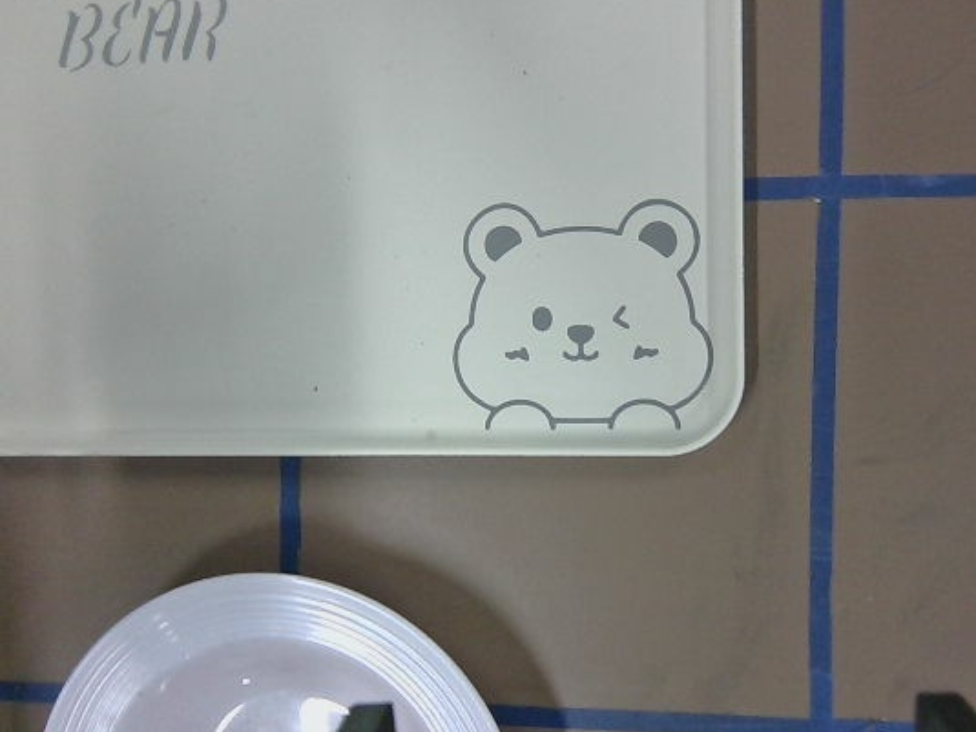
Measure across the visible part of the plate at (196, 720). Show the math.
True span ≈ 19.6 cm
Edge pixels: (51, 711), (488, 711)
Span in pixels = 488 - 51 = 437 px
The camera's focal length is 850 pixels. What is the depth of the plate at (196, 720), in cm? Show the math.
Depth = focal length × true span / span in pixels = 850 × 19.6 / 437 = 38.1 cm
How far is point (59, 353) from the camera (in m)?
0.399
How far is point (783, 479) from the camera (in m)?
0.373
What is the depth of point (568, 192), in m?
0.374
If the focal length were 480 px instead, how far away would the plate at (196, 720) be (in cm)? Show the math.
Depth = focal length × true span / span in pixels = 480 × 19.6 / 437 = 21.5 cm
